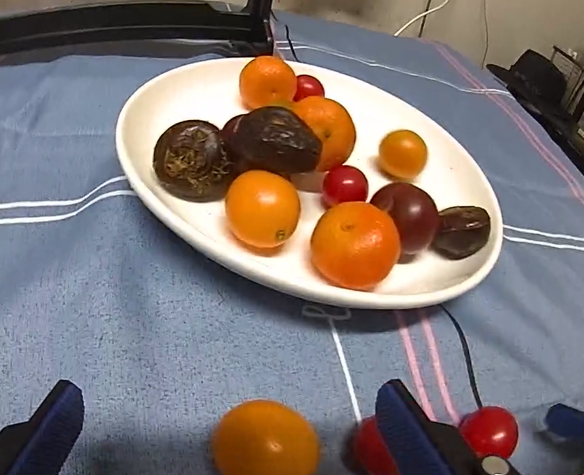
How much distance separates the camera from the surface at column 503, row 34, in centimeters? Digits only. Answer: 110.7
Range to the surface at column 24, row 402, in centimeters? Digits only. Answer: 11.9
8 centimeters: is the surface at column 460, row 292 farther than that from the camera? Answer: yep
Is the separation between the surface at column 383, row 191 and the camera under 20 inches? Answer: yep
